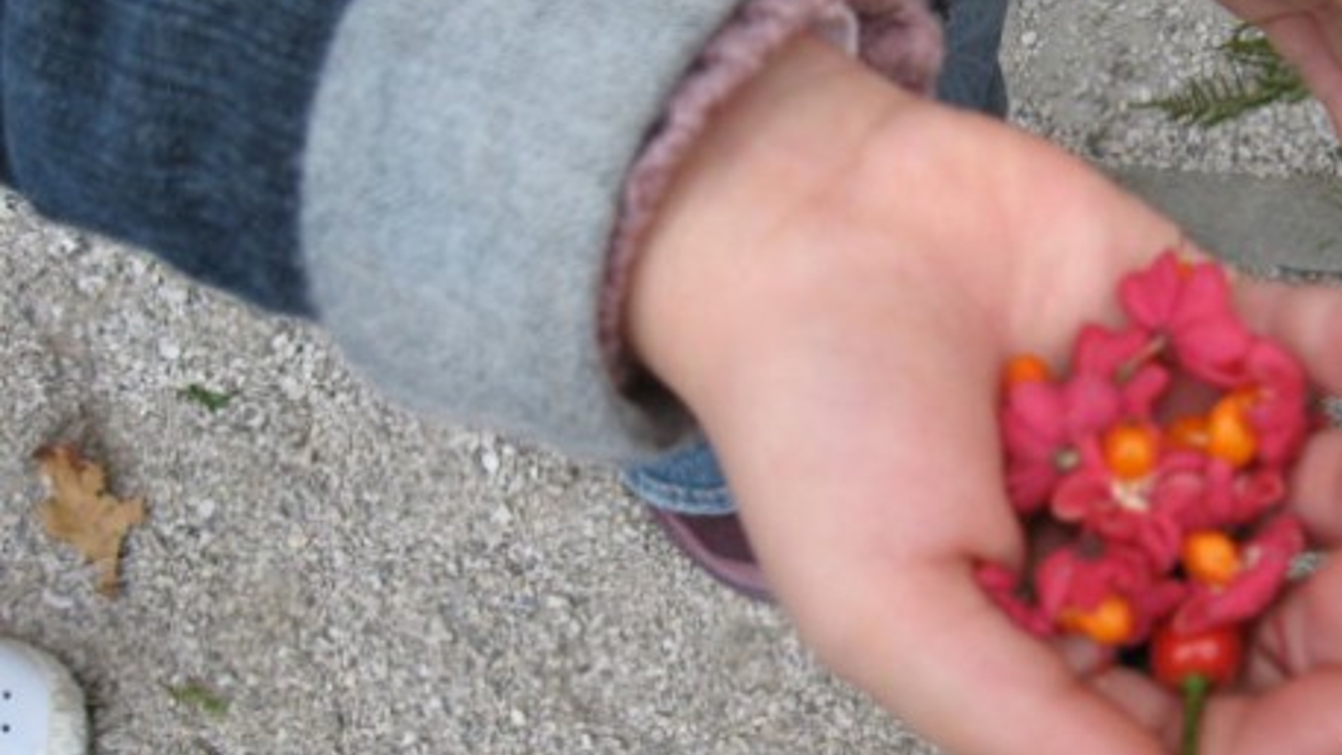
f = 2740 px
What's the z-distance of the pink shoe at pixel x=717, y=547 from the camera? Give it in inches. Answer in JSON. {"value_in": 39.6}
